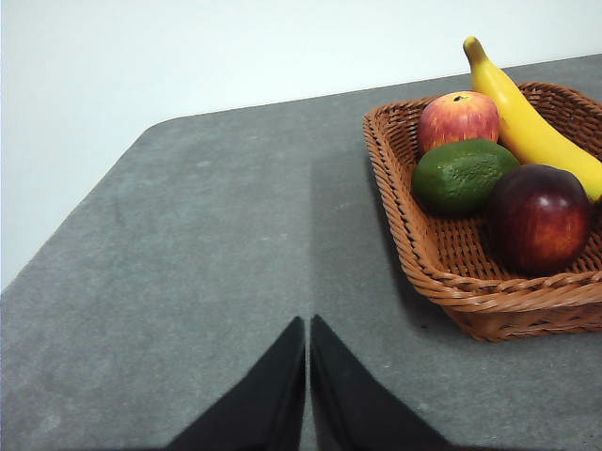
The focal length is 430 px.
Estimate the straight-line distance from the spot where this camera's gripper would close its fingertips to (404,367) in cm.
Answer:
14.2

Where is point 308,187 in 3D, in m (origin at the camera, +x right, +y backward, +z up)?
(0.001, -0.443, 0.040)

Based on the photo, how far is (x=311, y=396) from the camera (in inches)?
9.30

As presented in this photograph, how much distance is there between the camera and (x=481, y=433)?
20.7 centimetres

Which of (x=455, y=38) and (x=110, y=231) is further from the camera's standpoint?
(x=455, y=38)

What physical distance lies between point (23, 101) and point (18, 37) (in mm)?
101

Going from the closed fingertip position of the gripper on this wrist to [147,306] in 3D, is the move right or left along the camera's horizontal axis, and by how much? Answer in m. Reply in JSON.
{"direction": "left", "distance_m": 0.121}

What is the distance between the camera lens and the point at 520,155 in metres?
0.35

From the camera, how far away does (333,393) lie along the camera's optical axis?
3.22 inches

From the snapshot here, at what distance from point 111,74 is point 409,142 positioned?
0.50m

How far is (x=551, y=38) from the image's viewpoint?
0.66m

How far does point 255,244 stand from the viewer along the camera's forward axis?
0.37 meters

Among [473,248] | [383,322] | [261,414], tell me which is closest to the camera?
[261,414]

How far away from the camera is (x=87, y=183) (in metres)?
0.77

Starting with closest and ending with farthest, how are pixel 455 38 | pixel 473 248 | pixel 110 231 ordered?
1. pixel 473 248
2. pixel 110 231
3. pixel 455 38

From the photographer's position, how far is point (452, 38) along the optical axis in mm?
659

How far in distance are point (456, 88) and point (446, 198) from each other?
389 mm

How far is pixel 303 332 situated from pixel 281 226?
0.922ft

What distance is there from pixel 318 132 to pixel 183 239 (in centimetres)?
26.3

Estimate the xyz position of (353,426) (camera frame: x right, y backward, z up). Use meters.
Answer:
(0.008, -0.071, -0.033)

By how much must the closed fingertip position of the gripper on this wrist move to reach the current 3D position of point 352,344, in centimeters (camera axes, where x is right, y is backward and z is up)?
(2.6, -14.0, -4.3)

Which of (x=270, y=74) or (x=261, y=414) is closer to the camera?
(x=261, y=414)

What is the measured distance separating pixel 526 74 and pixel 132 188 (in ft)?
1.90

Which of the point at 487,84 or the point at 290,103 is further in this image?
the point at 290,103

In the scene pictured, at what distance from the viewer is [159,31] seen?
0.65m

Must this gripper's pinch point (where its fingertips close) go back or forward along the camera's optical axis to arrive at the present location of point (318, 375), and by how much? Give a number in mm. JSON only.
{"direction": "back", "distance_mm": 23}

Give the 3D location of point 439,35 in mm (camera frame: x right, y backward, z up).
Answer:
(201, -656, 292)
